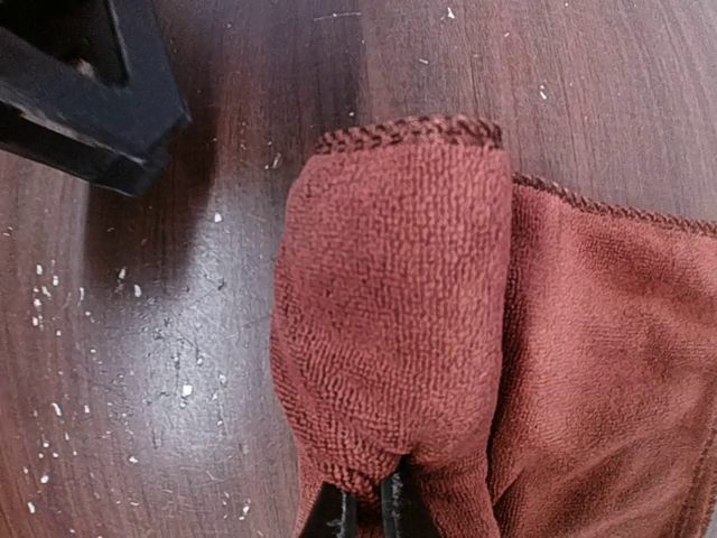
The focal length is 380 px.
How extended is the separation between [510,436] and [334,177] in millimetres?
86

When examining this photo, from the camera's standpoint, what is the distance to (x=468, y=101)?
0.12 metres

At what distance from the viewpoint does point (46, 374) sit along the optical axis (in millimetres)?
122

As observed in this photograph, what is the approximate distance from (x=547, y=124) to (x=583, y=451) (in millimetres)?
110

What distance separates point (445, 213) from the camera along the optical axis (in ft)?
0.20

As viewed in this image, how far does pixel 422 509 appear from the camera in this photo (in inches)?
2.52

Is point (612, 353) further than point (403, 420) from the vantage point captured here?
Yes

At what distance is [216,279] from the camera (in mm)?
121

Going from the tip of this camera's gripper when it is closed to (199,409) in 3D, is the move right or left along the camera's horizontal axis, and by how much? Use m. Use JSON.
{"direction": "left", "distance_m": 0.059}

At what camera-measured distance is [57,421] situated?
0.12 m

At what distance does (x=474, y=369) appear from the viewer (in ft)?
0.22

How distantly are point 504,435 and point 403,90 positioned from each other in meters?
0.12

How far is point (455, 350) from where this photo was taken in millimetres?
66

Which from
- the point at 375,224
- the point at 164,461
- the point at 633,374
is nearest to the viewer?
the point at 375,224

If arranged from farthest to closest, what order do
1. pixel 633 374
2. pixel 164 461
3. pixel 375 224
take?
pixel 164 461 → pixel 633 374 → pixel 375 224

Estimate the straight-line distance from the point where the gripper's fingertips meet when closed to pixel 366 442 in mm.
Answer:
30

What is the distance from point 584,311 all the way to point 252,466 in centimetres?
12.0

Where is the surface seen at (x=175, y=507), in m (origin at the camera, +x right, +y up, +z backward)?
(-0.074, -0.095, -0.116)

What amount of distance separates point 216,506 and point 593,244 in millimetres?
159

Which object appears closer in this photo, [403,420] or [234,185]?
[403,420]

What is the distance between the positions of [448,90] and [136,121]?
3.91 inches

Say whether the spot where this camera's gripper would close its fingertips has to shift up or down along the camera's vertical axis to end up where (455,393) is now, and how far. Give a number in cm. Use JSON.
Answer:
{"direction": "up", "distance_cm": 3.1}

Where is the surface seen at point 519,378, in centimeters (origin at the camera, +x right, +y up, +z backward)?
(4.4, -3.2, -9.9)

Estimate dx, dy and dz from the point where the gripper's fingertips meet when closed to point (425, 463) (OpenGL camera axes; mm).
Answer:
(12, 12, 18)

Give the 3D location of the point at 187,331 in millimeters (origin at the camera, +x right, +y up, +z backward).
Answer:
(-61, -22, -120)

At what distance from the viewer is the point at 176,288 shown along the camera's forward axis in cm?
12.1

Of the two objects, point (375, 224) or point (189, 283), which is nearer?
point (375, 224)
